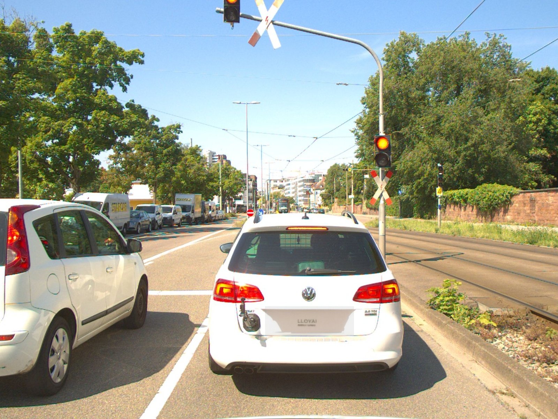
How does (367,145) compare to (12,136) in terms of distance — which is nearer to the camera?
(12,136)

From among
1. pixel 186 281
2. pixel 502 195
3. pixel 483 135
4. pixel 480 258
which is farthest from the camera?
pixel 483 135

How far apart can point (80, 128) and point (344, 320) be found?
28.8 metres

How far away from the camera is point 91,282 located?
17.5 ft

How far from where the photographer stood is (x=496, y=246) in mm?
18855

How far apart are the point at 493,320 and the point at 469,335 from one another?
1342 mm

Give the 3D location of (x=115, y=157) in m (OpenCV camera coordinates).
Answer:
(-13.15, -3.99, 45.73)

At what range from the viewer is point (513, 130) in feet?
185

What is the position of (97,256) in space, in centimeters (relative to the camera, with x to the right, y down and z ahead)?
(-183, 45, 576)

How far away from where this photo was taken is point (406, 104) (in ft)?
189

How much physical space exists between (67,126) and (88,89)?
503cm

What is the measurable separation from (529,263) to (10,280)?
11880 millimetres

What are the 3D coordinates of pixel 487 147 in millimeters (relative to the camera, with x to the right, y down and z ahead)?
(18347, -5232, 49073)

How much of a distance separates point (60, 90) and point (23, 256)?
30365 millimetres

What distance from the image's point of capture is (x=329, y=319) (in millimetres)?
4457

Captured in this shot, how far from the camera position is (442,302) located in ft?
25.3

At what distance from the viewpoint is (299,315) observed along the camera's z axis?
444 cm

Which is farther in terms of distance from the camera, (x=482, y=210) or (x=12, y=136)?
(x=482, y=210)

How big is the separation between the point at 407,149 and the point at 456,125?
696 cm

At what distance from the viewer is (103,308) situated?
5669mm

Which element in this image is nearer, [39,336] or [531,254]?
[39,336]

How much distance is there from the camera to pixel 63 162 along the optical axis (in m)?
33.2

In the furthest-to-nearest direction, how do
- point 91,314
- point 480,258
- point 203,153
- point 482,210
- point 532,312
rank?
point 203,153
point 482,210
point 480,258
point 532,312
point 91,314
